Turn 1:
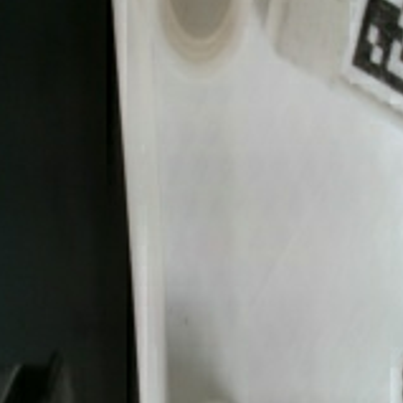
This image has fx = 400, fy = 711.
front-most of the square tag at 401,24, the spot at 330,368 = square tag at 401,24
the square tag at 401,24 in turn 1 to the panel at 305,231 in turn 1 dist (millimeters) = 61
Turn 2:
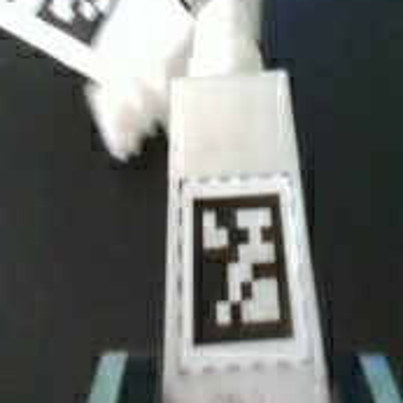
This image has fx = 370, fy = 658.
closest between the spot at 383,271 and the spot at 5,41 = spot at 383,271
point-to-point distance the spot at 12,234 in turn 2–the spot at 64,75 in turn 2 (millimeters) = 59
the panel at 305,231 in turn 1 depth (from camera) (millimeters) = 157
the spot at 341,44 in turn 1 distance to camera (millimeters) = 111
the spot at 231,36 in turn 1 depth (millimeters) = 117
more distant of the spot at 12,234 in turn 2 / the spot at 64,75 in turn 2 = spot at 64,75 in turn 2
